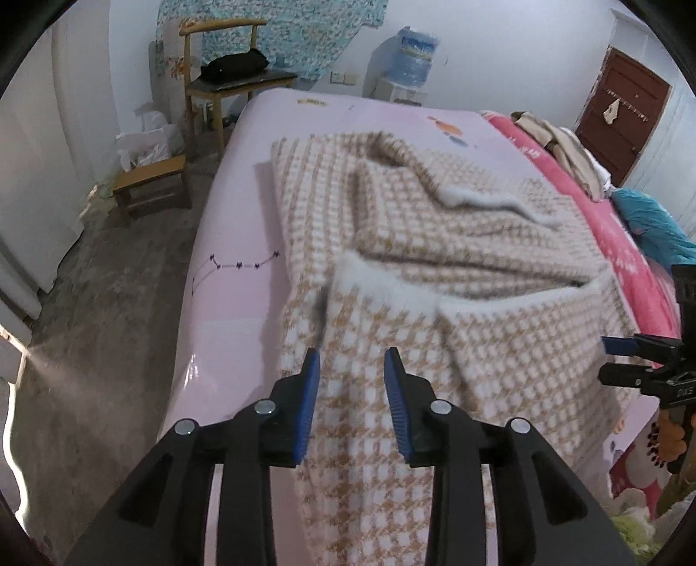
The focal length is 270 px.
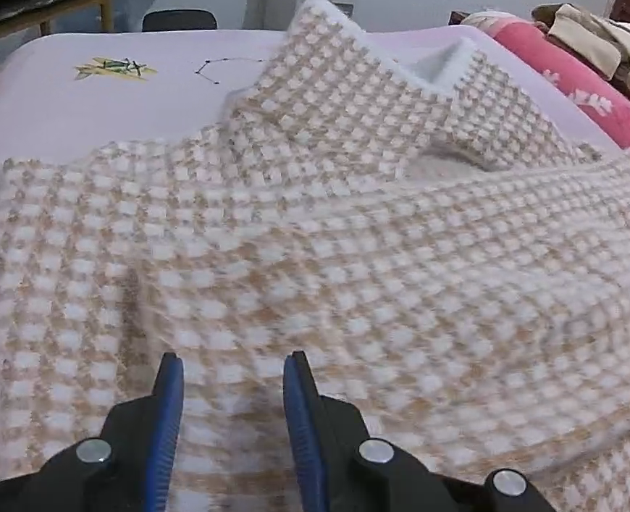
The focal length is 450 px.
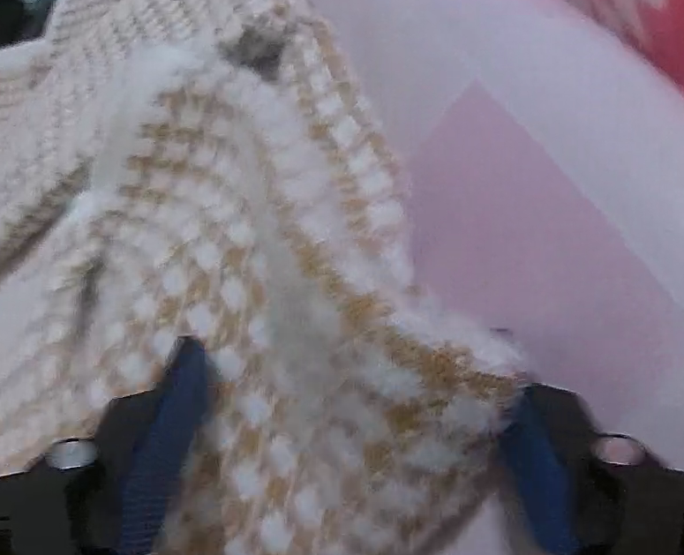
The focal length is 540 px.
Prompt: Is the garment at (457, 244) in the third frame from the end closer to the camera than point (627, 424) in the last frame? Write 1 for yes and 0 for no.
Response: 0

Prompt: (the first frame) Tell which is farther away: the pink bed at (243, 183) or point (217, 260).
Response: The pink bed at (243, 183).

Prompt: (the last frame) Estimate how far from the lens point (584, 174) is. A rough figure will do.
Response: 13cm.

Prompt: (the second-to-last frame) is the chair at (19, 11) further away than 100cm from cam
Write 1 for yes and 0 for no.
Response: 0

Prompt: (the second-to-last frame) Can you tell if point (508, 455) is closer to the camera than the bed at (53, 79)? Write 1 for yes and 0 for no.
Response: 1

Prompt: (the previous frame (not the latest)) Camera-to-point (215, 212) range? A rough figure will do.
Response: 19cm.

